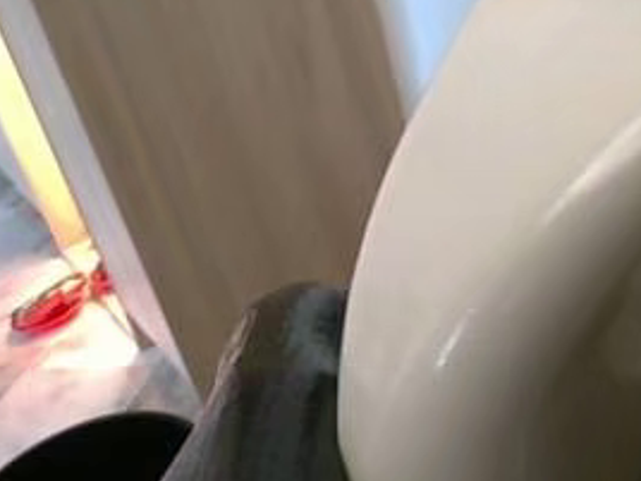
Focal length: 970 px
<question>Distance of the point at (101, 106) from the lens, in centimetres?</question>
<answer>Around 122.0 cm</answer>
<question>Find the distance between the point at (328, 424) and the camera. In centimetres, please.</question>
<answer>Around 6.5 cm</answer>
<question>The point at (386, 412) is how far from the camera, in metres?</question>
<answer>Around 0.058 m</answer>
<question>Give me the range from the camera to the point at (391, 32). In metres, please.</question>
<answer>Around 1.343 m</answer>
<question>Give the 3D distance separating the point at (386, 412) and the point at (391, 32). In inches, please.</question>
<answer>Around 52.0 in</answer>
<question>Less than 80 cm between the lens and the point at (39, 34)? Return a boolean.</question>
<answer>False</answer>
